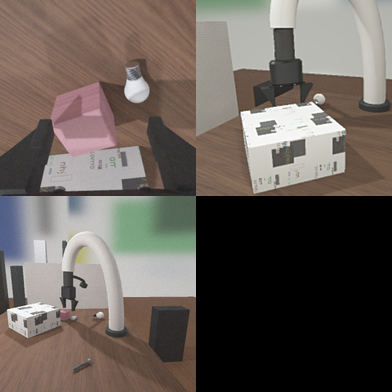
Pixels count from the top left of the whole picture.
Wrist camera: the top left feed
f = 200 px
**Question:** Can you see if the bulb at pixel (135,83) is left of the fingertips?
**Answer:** No

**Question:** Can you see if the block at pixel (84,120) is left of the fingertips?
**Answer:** Yes

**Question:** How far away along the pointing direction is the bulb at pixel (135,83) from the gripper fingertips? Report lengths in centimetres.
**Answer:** 3.3

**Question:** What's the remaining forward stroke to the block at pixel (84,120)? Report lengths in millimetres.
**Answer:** 9

